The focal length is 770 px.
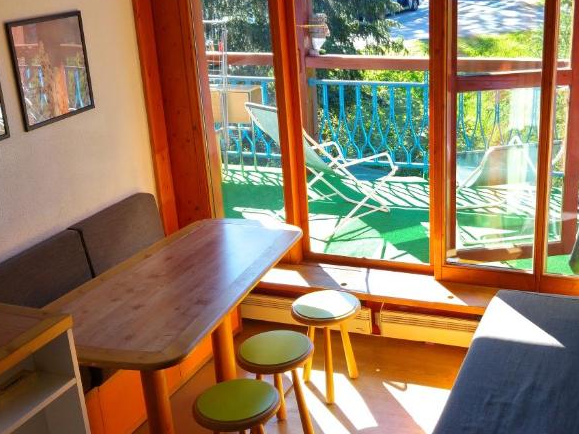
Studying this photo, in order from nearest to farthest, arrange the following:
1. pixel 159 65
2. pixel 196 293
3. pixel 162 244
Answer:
pixel 196 293 < pixel 162 244 < pixel 159 65

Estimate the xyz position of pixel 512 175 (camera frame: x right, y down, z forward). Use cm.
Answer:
(118, -22, 400)

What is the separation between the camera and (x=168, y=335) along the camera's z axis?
285 centimetres

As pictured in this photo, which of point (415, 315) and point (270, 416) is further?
point (415, 315)

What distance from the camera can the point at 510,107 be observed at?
3.88 metres

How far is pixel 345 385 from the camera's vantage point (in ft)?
13.0

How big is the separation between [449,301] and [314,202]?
1.20 m

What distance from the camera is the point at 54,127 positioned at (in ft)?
12.4

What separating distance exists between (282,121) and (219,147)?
456mm

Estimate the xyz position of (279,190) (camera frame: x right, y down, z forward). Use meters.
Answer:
(-0.06, -0.16, 4.69)

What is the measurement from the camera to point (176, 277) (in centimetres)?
339

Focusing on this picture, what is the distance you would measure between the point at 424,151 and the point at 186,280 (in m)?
2.38

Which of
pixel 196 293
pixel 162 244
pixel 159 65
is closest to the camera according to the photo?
pixel 196 293

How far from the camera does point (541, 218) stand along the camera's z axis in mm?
3940

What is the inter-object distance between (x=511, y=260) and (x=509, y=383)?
4.31 feet

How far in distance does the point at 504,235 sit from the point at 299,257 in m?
1.24

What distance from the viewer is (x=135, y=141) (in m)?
4.37

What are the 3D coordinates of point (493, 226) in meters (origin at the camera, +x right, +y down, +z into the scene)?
(1.12, 0.05, 4.16)

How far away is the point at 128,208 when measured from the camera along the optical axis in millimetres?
4125

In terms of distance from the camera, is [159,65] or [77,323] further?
[159,65]

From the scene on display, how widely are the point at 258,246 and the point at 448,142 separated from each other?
1.21m

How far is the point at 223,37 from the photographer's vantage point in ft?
14.6

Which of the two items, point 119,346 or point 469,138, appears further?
point 469,138
